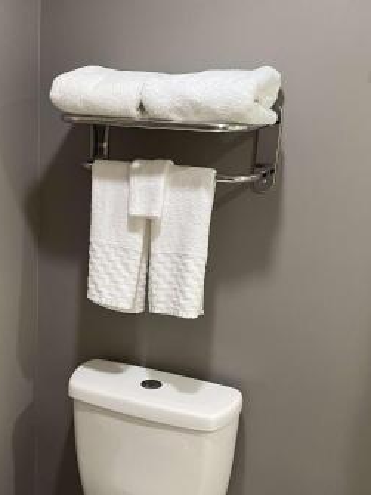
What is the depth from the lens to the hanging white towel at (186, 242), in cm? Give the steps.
Edge pixels: (187, 166), (172, 316)
Real size parallel to the image plane ≈ 32.5 cm
Size in the image = sqrt((187 - 172)^2 + (316 - 166)^2) = 151 px
Focal length ≈ 660 px
Depth = focal length * real size / size in the image = 660 * 32.5 / 151 = 142.1 cm
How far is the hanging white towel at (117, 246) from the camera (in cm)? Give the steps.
Edge pixels: (122, 161), (117, 312)
Real size parallel to the image plane ≈ 33.9 cm
Size in the image = sqrt((122 - 117)^2 + (312 - 161)^2) = 151 px
Depth = focal length * real size / size in the image = 660 * 33.9 / 151 = 148.2 cm
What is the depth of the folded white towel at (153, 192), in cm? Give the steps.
Edge pixels: (150, 159), (151, 219)
Real size parallel to the image plane ≈ 12.8 cm
Size in the image = sqrt((151 - 150)^2 + (219 - 159)^2) = 60 px
Depth = focal length * real size / size in the image = 660 * 12.8 / 60 = 140.8 cm
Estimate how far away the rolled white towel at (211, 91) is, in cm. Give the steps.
Edge pixels: (141, 95), (278, 95)
Real size parallel to the image plane ≈ 26.4 cm
Size in the image = 278 - 141 = 137 px
Depth = focal length * real size / size in the image = 660 * 26.4 / 137 = 127.2 cm
